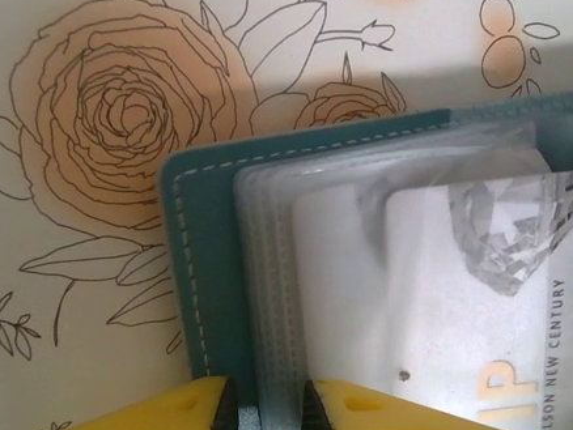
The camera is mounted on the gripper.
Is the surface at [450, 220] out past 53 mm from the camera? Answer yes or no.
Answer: Yes.
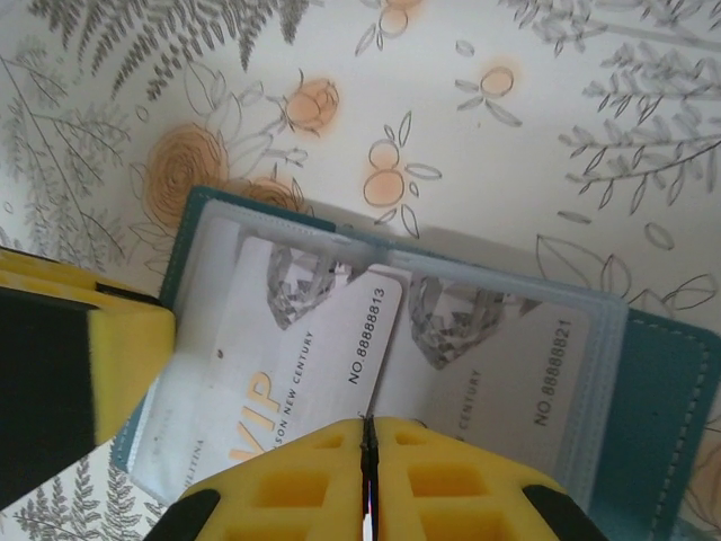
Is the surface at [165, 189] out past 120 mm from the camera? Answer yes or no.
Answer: Yes.
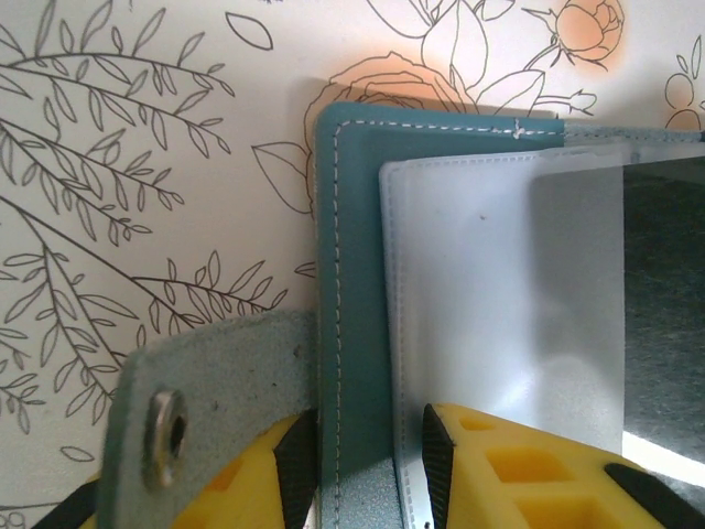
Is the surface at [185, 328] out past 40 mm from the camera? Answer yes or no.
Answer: Yes.
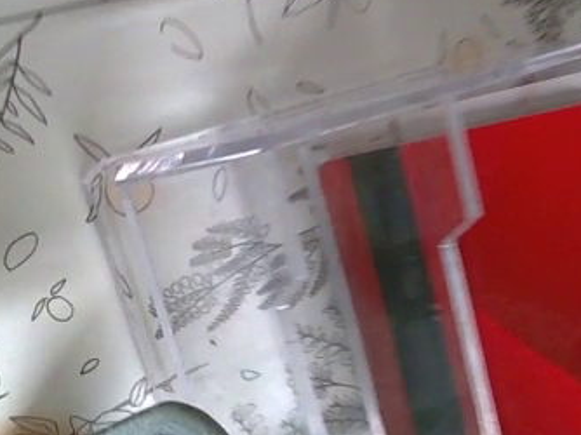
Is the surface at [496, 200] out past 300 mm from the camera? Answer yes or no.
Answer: No.
